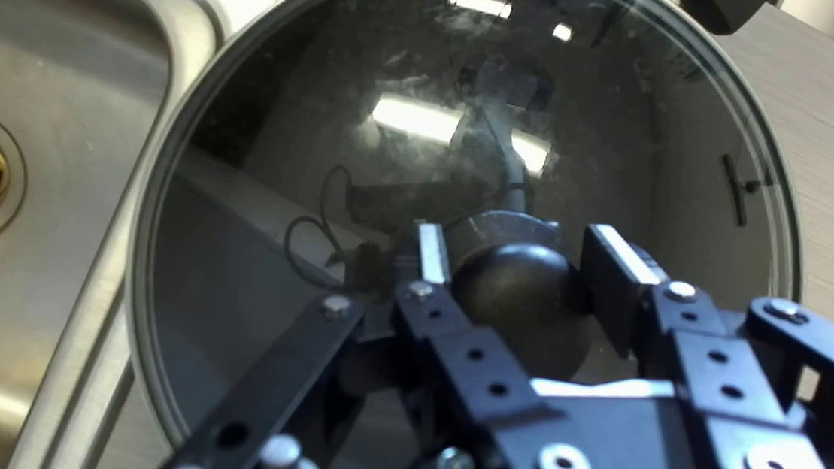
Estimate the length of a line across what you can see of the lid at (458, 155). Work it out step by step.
True size ≈ 23.9 cm
Opposite edges: (138, 231), (746, 88)
Size in the image = √((746 − 138)² + (231 − 88)²) = 625 px
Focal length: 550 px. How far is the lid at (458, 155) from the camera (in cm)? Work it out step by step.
Distance from the camera = focal length × true size / size in the image = 550 × 23.9 / 625 = 21.0 cm
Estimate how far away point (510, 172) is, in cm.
22.1
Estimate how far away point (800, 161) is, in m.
0.337
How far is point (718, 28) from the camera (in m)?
0.220
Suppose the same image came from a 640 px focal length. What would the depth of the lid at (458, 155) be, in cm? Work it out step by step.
Distance from the camera = focal length × true size / size in the image = 640 × 23.9 / 625 = 24.5 cm
